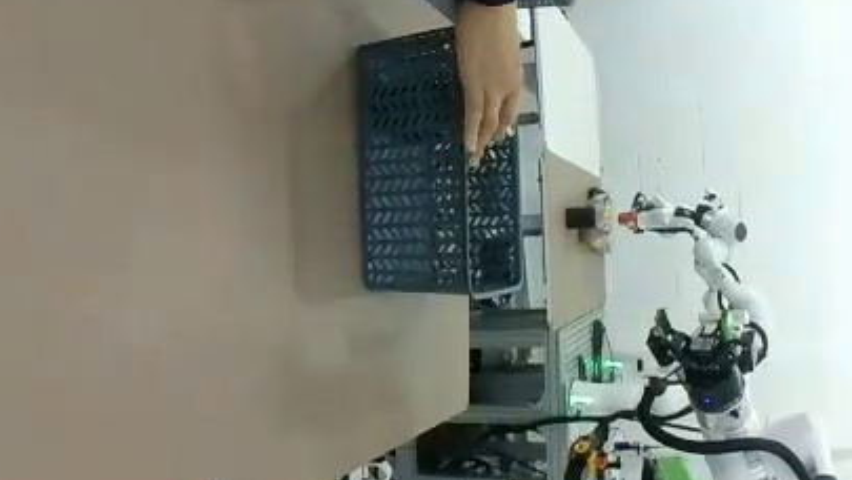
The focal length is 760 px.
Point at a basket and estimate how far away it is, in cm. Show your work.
Location: (436, 215)
Endpoints: (432, 33), (444, 293)
Size in the image = √((444 - 432)² + (293 - 33)²) = 260 px
Real size ≈ 28.0 cm
Depth = focal length × real size / size in the image = 760 × 28.0 / 260 = 81.8 cm
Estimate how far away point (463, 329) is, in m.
1.15
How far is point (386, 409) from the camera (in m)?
0.89
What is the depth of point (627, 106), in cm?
467.0
